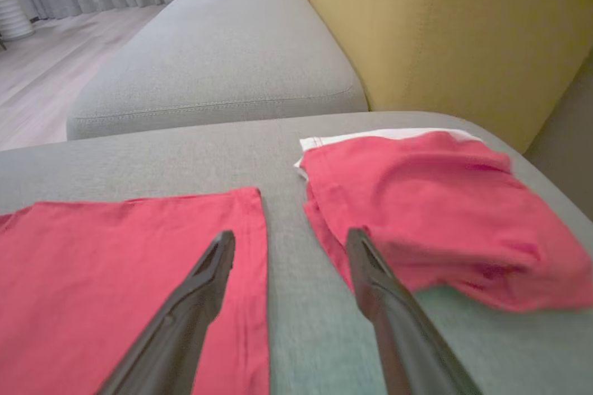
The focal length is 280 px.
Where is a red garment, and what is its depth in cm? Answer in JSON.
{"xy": [466, 233], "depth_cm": 15.0}
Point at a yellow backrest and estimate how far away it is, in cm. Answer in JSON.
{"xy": [471, 55], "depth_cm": 37.3}
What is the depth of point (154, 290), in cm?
17.2
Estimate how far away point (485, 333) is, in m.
0.15
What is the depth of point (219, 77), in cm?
47.2
